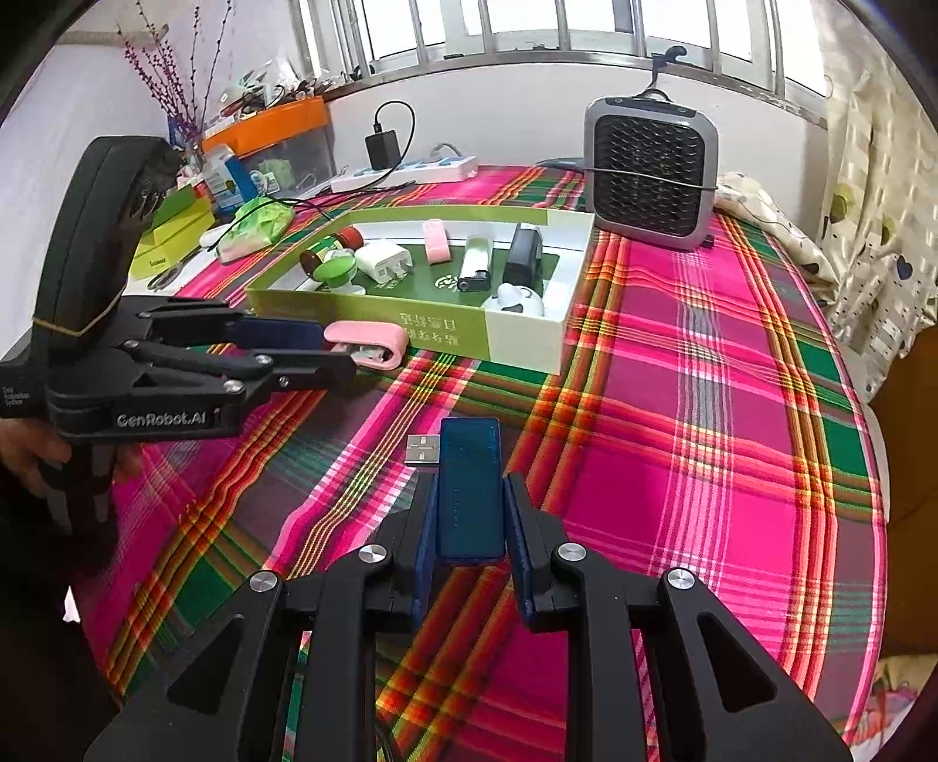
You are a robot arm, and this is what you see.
proximity winner the cloth at <698, 435> vs the blue USB stick at <470, 522> ... blue USB stick
estimated 3D distance, the orange-lidded bin at <255, 133> to the grey fan heater at <649, 152> (cm) ... 70
the pink clip at <350, 334> camera distance (cm) ... 19
